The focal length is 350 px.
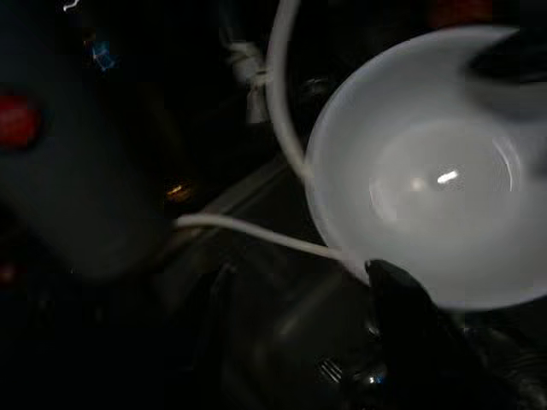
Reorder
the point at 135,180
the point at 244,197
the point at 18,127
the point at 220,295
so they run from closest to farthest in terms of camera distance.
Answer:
the point at 220,295 < the point at 18,127 < the point at 135,180 < the point at 244,197

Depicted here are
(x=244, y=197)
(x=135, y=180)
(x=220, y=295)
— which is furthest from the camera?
(x=244, y=197)

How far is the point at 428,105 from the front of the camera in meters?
0.189

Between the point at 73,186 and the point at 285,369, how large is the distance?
0.303 m

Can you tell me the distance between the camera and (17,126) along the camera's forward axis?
24.2cm

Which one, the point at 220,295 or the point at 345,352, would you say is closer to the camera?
the point at 220,295

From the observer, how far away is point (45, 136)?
253 mm

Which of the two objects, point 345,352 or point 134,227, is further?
point 345,352

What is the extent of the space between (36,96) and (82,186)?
0.073m

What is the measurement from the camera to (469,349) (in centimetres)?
6.9

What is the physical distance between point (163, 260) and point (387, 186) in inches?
9.74

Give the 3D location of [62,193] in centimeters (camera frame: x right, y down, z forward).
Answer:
(-17.4, -0.9, 27.6)

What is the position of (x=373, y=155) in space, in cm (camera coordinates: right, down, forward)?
(5.5, -2.8, 19.9)

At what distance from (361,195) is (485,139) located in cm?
7.6

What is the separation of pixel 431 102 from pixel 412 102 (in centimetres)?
1.1

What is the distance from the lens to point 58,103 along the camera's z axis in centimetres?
25.3

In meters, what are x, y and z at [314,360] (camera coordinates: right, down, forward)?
(0.043, 0.187, 0.412)

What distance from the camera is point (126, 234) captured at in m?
0.313

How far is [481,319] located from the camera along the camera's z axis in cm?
39.2

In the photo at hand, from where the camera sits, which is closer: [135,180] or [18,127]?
[18,127]

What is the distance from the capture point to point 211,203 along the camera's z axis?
1.322 ft

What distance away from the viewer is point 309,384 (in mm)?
392

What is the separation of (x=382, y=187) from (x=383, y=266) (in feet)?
0.355
